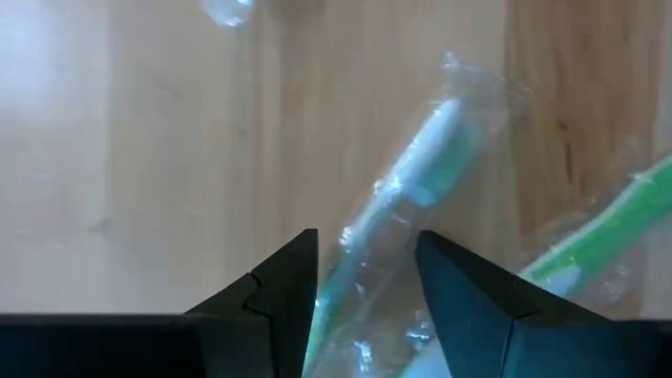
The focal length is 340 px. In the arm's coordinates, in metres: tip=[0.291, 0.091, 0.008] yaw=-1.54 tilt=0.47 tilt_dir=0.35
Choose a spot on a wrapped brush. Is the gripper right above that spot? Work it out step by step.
Wrapped brush: at (404, 214)
Going straight down, the gripper lands at: (369, 251)
Offset right in the image ≈ 0.011 m
Offset up in the image ≈ 0.012 m
Image right, in the arm's axes = (cos(yaw), sin(yaw)) = (cos(-1.54), sin(-1.54)) = (0.031, -1.000)
Image up, in the arm's axes = (-sin(yaw), cos(yaw)) = (1.000, 0.031)
Move = offset right × image right + offset up × image up = 0.011 × (0.031, -1.000) + 0.012 × (1.000, 0.031) = (0.012, -0.011) m
New position = tip + move = (0.291, 0.091) + (0.012, -0.011) = (0.303, 0.080) m
Distance to move = √(0.012² + (-0.011)²) = 0.016 m
Lined up (within 0.02 m)? 0.016 < 0.02, so yes
